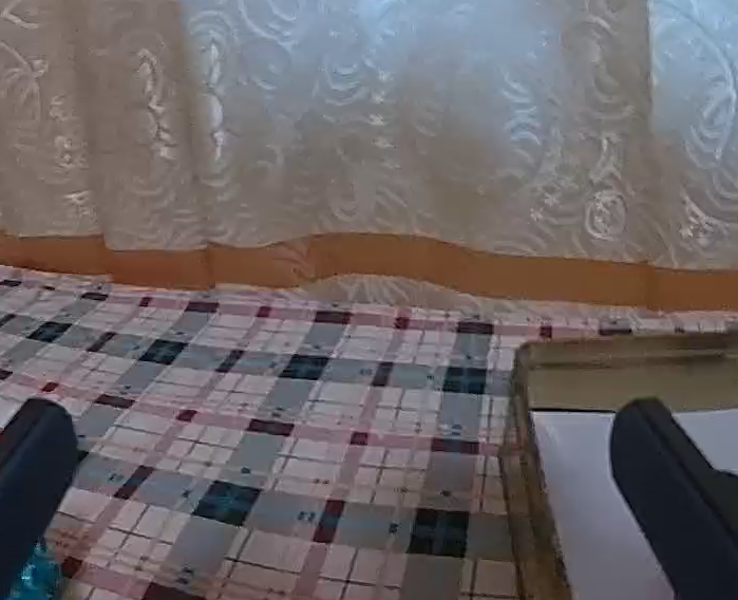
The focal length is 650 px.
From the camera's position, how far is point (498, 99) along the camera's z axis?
0.35 meters

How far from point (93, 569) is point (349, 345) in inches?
7.70

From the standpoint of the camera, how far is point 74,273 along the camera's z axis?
449 mm

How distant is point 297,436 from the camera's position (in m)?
0.29

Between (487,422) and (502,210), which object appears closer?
(487,422)

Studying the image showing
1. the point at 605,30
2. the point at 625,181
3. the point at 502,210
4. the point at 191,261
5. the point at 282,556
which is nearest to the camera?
the point at 282,556

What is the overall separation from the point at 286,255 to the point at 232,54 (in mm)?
133

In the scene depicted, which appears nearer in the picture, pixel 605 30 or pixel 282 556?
pixel 282 556

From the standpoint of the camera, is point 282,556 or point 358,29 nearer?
point 282,556

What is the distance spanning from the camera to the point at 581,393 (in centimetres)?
27.5

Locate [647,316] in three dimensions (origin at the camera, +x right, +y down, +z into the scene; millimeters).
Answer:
(176, 14, 383)

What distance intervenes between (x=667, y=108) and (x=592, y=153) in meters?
0.05

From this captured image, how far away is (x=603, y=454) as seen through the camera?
0.26 m

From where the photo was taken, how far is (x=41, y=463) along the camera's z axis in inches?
3.54

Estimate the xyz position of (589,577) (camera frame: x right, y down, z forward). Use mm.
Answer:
(76, 98, 201)

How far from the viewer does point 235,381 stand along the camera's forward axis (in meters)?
0.33

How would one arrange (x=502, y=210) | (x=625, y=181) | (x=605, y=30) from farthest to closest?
1. (x=502, y=210)
2. (x=625, y=181)
3. (x=605, y=30)

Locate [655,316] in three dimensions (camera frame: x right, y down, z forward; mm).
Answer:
(181, 14, 383)

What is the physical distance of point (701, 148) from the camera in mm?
336

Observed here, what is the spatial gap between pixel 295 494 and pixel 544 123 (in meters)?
0.24

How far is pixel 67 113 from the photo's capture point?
1.308 ft

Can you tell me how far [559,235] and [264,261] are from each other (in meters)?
0.19

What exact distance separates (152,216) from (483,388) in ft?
0.79
